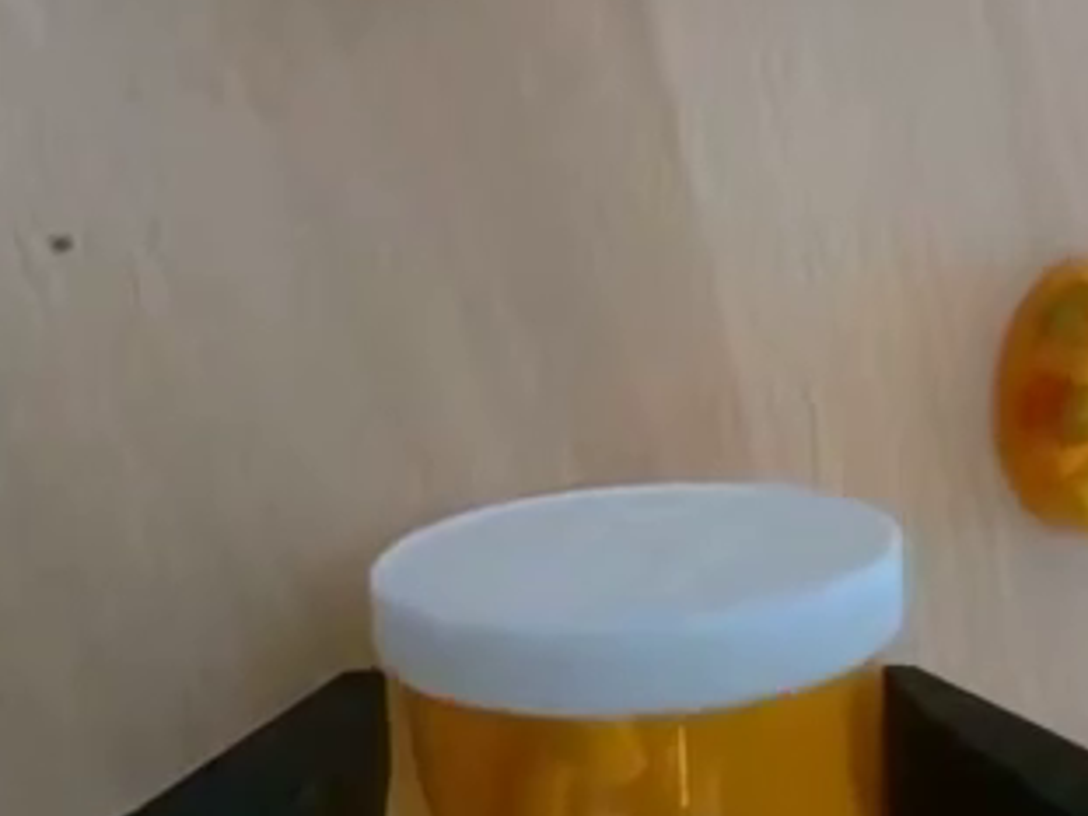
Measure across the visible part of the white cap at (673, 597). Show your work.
Actual size ≈ 4.1 cm
Endpoints: (374, 625), (900, 577)
Size in the image = √((900 − 374)² + (625 − 577)²) = 528 px
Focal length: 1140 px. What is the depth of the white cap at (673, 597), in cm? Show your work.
Depth = focal length × actual size / size in the image = 1140 × 4.1 / 528 = 8.9 cm
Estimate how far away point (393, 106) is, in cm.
10.8
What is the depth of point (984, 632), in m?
0.150
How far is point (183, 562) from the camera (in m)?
0.104
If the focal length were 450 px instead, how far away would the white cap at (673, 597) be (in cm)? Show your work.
Depth = focal length × actual size / size in the image = 450 × 4.1 / 528 = 3.5 cm
